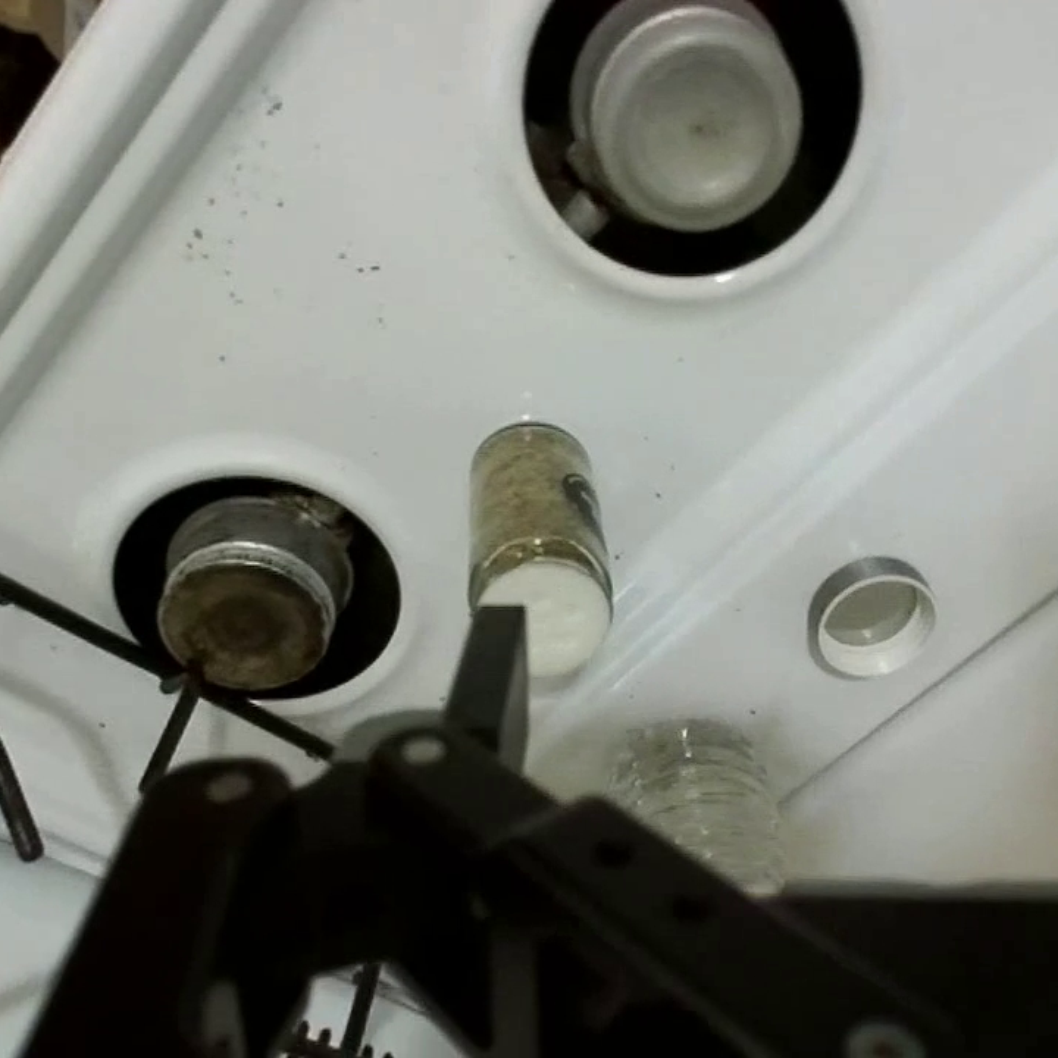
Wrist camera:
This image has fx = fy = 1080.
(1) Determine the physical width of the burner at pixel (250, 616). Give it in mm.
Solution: 64mm
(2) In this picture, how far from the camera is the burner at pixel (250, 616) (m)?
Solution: 0.383m
